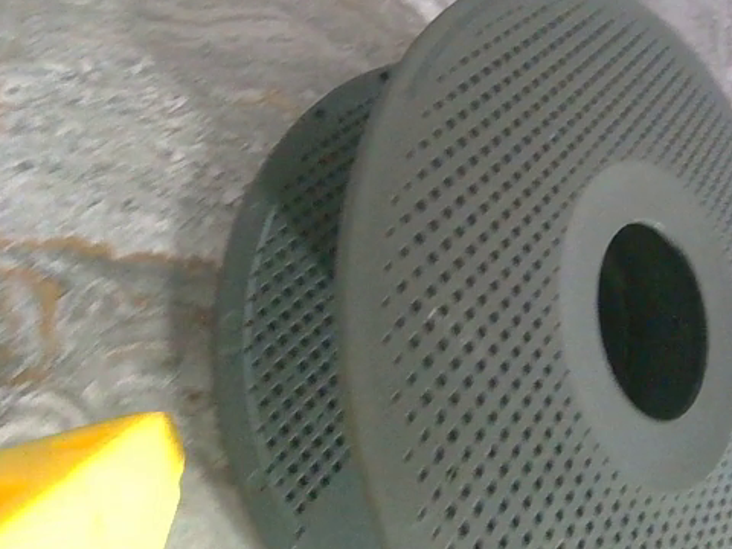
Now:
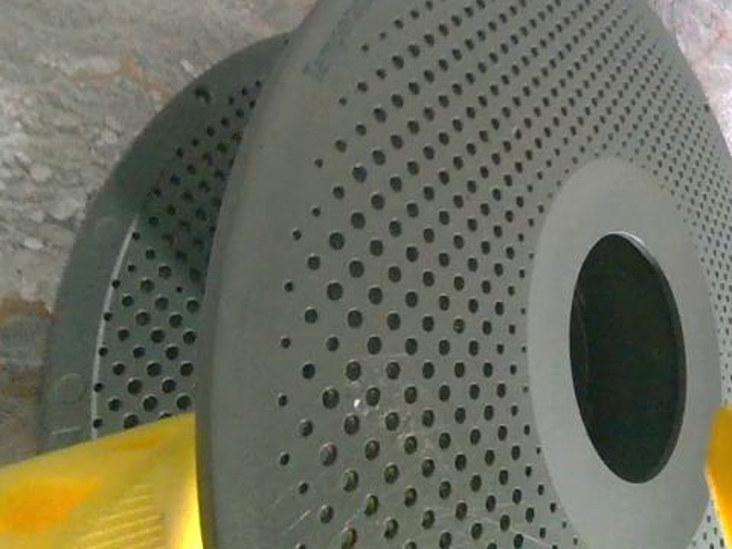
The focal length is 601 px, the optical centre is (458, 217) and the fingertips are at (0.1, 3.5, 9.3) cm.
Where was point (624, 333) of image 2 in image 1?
[656, 309]
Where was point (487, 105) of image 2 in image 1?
[529, 118]
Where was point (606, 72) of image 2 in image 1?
[634, 92]
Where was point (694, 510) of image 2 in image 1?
[710, 453]
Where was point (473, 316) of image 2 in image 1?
[516, 268]
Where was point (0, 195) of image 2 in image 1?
[190, 186]
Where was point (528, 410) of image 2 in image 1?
[560, 344]
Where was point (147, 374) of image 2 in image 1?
[281, 318]
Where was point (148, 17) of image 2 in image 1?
[283, 59]
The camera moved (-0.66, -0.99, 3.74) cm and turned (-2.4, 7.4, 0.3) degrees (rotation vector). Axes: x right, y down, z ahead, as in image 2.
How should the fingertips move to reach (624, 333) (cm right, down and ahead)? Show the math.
Match in image 1: (656, 309)
Lens distortion: small
Without the rotation = (656, 309) rotated by (2.4, -7.4, -0.3) degrees = (573, 280)
Disparity in y = 280 - 333 = -53 px
Pixels from centre = 280 - 217 = 63 px
Depth = (focal length * move down - pixels from centre * move ahead) / disparity = (601 * (-0.99) - 63 * 3.74) / (-53) = (-594.99 - 235.62) / (-53) = -830.61 / (-53) = 15.7 cm
Right of the camera = (x - centre x) * depth / focal length = (624 - 458) * 15.7 / 601 = 4.3 cm
Down from the camera = (y - centre y) * depth / focal length = (333 - 217) * 15.7 / 601 = 3.0 cm
Offset = (right, down, depth) - fingertips = (4.3, 3.0, 15.7) - (0.1, 3.5, 9.3) = (4.2, -0.5, 6.4) cm
Between the fingers? no
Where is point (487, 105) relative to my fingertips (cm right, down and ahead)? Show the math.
Match in image 1: (529, 118)
Lens distortion: small
Without the rotation = (529, 118) rotated by (2.4, -7.4, -0.3) degrees = (451, 93)
Disparity in x = 451 - 487 = -36 px
Pixels from centre = 451 - 458 = -7 px
Depth = (focal length * move right - pixels from centre * move ahead) / disparity = (601 * (-0.66) - (-7) * 3.74) / (-36) = (-396.66 - (-26.18)) / (-36) = -370.48 / (-36) = 10.3 cm
Right of the camera = (x - centre x) * depth / focal length = (487 - 458) * 10.3 / 601 = 0.5 cm
Down from the camera = (y - centre y) * depth / focal length = (105 - 217) * 10.3 / 601 = -1.9 cm
Offset = (right, down, depth) - fingertips = (0.5, -1.9, 10.3) - (0.1, 3.5, 9.3) = (0.4, -5.4, 1.0) cm
Between the fingers? no
